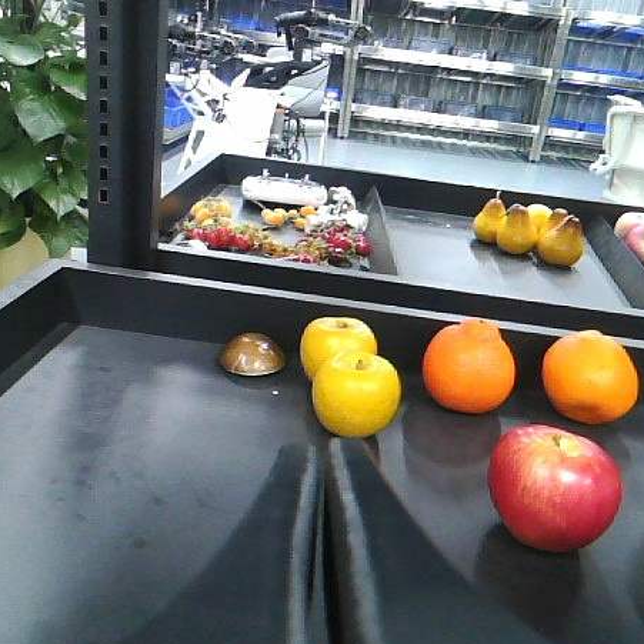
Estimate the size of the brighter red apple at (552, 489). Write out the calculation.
Real span: about 9.2 cm
Edge pixels: (533, 547), (571, 433)
Apparent span = sqrt((571 - 533)^2 + (547 - 433)^2) = 120 px
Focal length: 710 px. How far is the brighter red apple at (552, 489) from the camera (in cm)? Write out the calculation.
Depth = focal length * real span / apparent span = 710 * 9.2 / 120 = 54.4 cm
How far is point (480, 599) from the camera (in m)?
0.073
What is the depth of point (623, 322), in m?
0.947
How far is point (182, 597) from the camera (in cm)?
7.2
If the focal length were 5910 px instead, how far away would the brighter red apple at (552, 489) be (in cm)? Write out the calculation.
Depth = focal length * real span / apparent span = 5910 * 9.2 / 120 = 453.1 cm
